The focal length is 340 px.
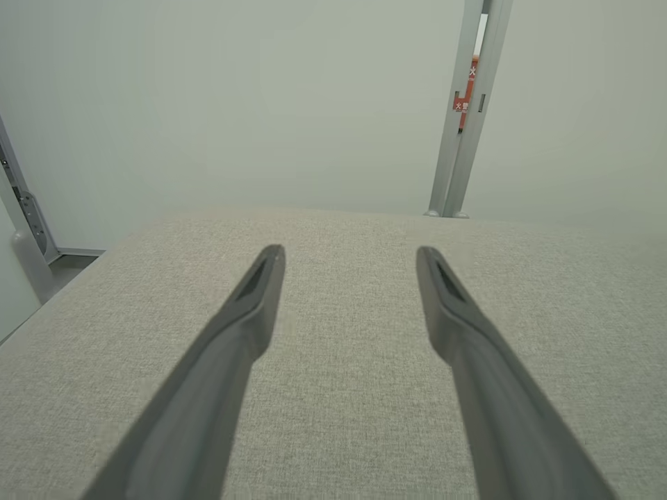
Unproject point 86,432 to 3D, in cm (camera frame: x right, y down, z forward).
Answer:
(-15.6, 11.6, 21.4)

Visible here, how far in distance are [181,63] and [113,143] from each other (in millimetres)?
258

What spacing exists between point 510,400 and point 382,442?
174mm

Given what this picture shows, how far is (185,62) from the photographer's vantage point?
0.668 meters

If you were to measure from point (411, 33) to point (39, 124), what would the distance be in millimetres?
844

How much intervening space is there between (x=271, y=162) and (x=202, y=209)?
30.3cm

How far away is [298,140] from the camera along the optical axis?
0.736 metres

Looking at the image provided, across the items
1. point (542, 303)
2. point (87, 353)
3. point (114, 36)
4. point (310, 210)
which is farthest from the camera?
point (114, 36)

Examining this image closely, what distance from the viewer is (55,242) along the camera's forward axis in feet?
3.038

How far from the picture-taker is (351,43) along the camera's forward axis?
63.0 cm

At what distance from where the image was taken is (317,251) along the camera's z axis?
382 mm

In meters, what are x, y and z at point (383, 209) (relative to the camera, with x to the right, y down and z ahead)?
(0.121, -0.099, 0.805)

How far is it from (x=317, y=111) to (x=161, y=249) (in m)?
0.453

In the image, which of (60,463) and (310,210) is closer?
(60,463)

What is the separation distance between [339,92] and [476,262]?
479 millimetres

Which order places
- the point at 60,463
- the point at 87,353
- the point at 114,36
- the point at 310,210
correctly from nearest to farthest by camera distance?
the point at 60,463, the point at 87,353, the point at 310,210, the point at 114,36

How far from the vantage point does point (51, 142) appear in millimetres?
774

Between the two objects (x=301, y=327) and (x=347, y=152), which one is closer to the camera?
(x=301, y=327)

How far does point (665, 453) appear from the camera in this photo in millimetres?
200

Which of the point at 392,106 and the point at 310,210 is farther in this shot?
the point at 392,106

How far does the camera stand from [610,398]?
23.1cm

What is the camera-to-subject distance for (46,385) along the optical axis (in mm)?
242

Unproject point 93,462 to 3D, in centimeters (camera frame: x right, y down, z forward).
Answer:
(-14.3, 12.7, 20.0)
